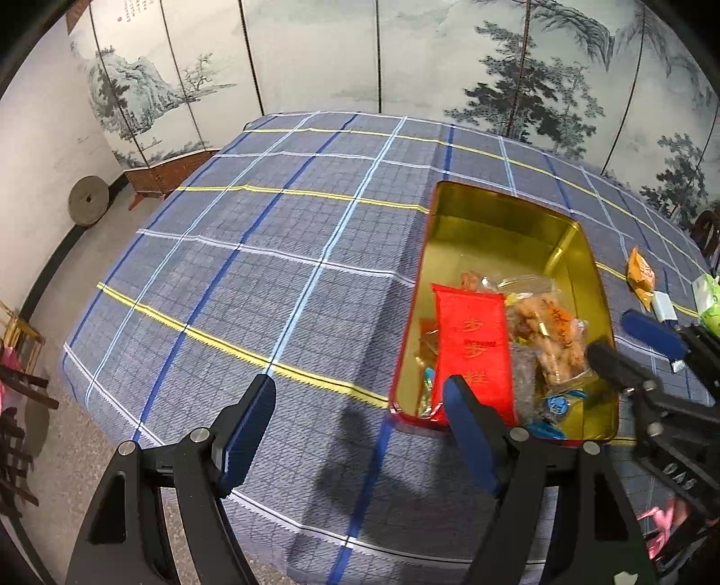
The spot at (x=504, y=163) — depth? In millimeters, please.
About 381 mm.

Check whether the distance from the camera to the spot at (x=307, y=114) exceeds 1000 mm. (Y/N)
N

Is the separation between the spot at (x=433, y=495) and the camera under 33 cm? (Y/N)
Y

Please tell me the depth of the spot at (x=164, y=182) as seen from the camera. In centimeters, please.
That's 136.1 cm.

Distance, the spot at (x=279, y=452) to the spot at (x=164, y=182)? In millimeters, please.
Looks like 1936 mm.

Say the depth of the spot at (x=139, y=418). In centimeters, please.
It's about 18.2 cm away.

